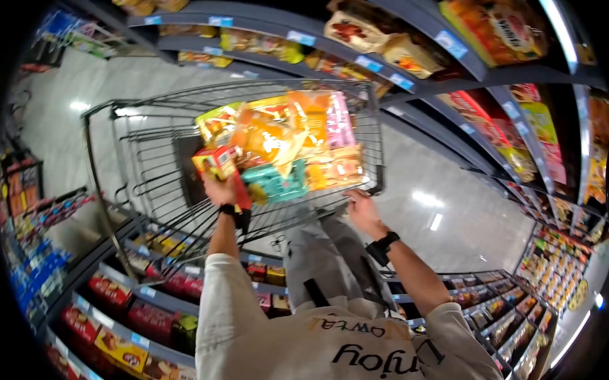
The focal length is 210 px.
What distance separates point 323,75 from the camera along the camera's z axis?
791 mm

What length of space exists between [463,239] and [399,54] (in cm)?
248.8

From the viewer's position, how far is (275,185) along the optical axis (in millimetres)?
678

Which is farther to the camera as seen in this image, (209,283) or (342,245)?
(342,245)

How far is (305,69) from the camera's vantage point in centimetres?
77.9

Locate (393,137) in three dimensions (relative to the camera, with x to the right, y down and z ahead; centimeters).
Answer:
(57.4, -34.2, 120.8)

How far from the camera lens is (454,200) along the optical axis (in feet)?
5.590

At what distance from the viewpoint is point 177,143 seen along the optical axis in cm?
53.2

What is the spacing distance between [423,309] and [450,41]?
553mm

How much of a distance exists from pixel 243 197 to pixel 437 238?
2053mm

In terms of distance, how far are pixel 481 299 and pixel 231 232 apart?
2.313m

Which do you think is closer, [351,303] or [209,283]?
[209,283]

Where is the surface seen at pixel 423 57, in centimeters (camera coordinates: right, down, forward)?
(33.6, -37.6, 41.8)

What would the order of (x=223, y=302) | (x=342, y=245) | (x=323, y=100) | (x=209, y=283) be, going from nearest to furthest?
(x=223, y=302) → (x=209, y=283) → (x=323, y=100) → (x=342, y=245)

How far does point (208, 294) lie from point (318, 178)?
1.671 ft

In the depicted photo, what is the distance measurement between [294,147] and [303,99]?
0.491ft

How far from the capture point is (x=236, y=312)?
0.874ft

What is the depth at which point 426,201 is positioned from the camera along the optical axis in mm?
1610

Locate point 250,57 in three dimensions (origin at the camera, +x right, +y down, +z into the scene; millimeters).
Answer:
(-240, -580, 740)

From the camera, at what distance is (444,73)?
0.458 metres

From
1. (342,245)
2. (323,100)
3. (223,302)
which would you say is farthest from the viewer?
(342,245)

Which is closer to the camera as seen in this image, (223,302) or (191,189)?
(223,302)

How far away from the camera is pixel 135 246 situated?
857mm
